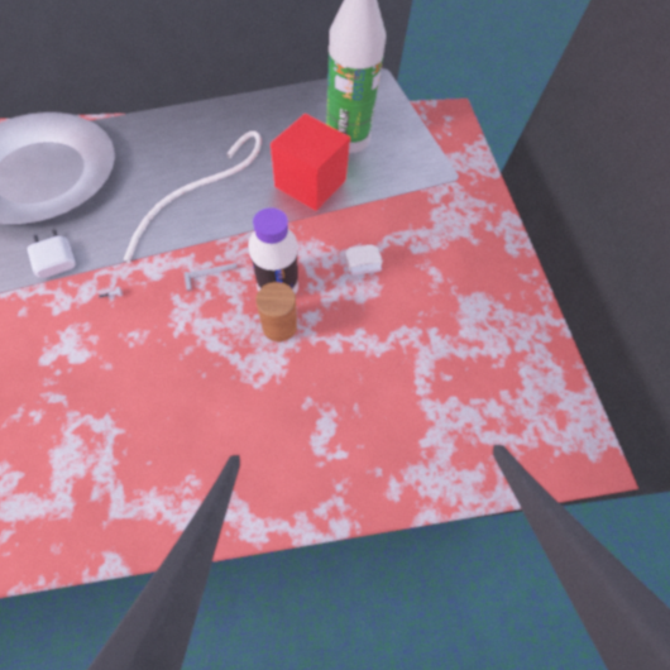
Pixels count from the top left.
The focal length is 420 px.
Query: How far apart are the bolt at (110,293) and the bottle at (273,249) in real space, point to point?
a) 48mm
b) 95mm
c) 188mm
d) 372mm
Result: c
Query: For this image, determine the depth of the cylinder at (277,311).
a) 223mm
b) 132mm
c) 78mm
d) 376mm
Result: d
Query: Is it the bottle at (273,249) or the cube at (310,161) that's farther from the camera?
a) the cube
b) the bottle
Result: a
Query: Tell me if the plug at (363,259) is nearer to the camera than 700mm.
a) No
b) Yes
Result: b
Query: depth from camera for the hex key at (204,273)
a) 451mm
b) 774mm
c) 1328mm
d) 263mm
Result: a
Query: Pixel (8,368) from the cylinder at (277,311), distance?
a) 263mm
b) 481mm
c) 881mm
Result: a
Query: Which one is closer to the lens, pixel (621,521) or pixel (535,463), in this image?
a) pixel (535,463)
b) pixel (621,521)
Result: a
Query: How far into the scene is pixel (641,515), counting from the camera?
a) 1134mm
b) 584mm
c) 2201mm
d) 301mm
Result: a
